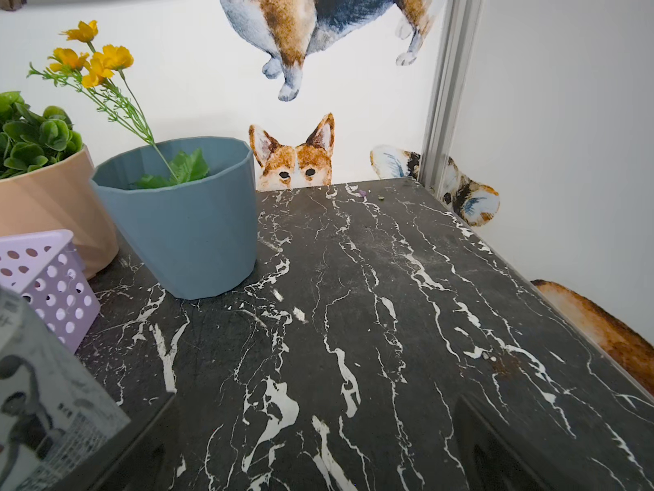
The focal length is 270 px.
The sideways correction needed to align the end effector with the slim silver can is 3.8 in to the left.
